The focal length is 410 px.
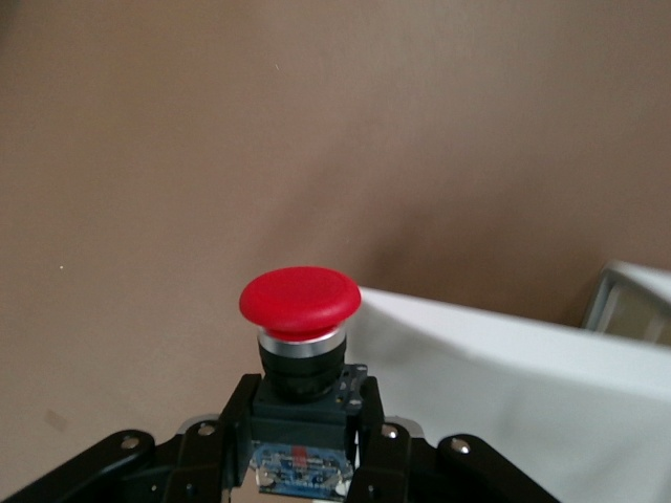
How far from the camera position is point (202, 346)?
0.45 metres

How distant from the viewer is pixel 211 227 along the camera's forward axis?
0.41 metres

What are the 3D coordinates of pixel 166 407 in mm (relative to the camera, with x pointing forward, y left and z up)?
(481, 206, -184)

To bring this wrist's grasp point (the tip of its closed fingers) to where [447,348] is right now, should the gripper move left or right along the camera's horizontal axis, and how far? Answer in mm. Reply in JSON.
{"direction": "right", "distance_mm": 61}

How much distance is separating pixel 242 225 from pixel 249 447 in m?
0.28

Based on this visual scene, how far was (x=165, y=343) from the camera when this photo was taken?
45.6 cm

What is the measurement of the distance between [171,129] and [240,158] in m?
0.07

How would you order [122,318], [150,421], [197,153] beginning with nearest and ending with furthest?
[197,153]
[122,318]
[150,421]

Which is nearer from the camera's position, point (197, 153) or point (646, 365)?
point (646, 365)

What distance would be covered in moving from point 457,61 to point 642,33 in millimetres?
132

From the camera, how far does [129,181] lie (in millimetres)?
408

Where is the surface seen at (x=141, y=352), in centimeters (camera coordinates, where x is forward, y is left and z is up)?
(46.5, 22.8, -11.5)

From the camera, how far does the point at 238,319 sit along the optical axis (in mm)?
430

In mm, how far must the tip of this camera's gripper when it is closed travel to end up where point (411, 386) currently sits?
57

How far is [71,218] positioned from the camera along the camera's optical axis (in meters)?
0.43

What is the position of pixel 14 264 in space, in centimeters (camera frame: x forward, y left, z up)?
(46.3, 37.3, -1.3)

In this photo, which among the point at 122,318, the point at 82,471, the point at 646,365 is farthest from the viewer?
the point at 122,318

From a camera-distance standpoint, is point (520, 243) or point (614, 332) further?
point (520, 243)

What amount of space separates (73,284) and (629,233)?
560 mm

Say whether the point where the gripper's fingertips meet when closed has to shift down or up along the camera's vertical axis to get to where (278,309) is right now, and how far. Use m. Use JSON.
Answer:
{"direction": "up", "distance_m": 0.042}

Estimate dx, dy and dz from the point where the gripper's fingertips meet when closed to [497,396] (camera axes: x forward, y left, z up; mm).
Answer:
(21, -84, -6)

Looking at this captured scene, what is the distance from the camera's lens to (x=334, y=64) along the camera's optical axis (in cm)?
34.4

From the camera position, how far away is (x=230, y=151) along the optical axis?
1.250 ft

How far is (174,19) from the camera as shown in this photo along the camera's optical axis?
356 mm

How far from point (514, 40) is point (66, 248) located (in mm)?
485

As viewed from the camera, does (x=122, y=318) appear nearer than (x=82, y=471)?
No

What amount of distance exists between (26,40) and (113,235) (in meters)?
0.20
